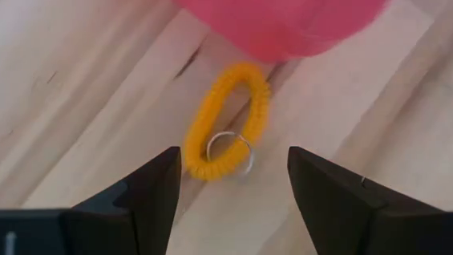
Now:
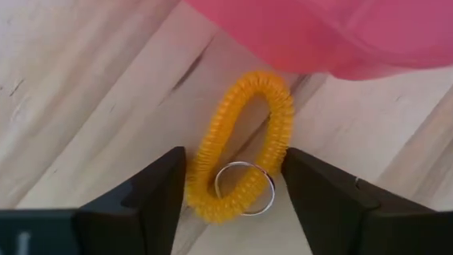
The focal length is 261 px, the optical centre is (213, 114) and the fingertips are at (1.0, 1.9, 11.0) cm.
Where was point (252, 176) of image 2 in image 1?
[237, 145]
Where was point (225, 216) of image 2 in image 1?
[215, 177]
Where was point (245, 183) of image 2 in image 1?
[231, 150]
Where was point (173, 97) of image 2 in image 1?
[176, 83]
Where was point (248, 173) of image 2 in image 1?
[234, 142]
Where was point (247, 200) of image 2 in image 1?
[232, 164]
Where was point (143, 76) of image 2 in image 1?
[152, 68]
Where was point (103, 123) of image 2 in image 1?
[119, 107]
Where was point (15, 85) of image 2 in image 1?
[50, 76]
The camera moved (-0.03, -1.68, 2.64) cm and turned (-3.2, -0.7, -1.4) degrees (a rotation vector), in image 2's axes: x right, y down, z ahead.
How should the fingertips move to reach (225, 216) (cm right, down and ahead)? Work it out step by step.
Same point in image 1: (215, 177)
Lens distortion: small
Corrected for the turn = (215, 177) rotated by (3.2, 0.7, 1.4) degrees = (217, 162)
Disparity in y = 162 − 216 = -54 px
Pixels from centre = 162 − 114 = 48 px
Depth = (focal length × move down − pixels from centre × move ahead) ÷ disparity = (261 × (-1.68) − 48 × 2.64) ÷ (-54) = (-438.48 − 126.72) ÷ (-54) = -565.2 ÷ (-54) = 10.5 cm
Right of the camera = (x − centre x) × depth ÷ focal length = (225 − 213) × 10.5 ÷ 261 = 0.5 cm
Down from the camera = (y − centre y) × depth ÷ focal length = (216 − 114) × 10.5 ÷ 261 = 4.1 cm
From the fingertips = (right, down, depth) − fingertips = (0.5, 4.1, 10.5) − (1.0, 1.9, 11.0) = (-0.5, 2.2, -0.5) cm
Between the fingers? no
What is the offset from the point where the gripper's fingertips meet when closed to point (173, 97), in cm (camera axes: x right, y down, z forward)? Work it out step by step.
Same point in image 1: (176, 83)
Lens distortion: small
Corrected for the turn = (176, 83) rotated by (3.2, 0.7, 1.4) degrees = (180, 67)
Disparity in y = 67 − 97 = -30 px
Pixels from centre = 67 − 114 = -47 px
Depth = (focal length × move down − pixels from centre × move ahead) ÷ disparity = (261 × (-1.68) − (-47) × 2.64) ÷ (-30) = (-438.48 − (-124.08)) ÷ (-30) = -314.4 ÷ (-30) = 10.5 cm
Right of the camera = (x − centre x) × depth ÷ focal length = (173 − 213) × 10.5 ÷ 261 = -1.6 cm
Down from the camera = (y − centre y) × depth ÷ focal length = (97 − 114) × 10.5 ÷ 261 = -0.7 cm
From the fingertips = (right, down, depth) − fingertips = (-1.6, -0.7, 10.5) − (1.0, 1.9, 11.0) = (-2.6, -2.6, -0.5) cm
Between the fingers? no
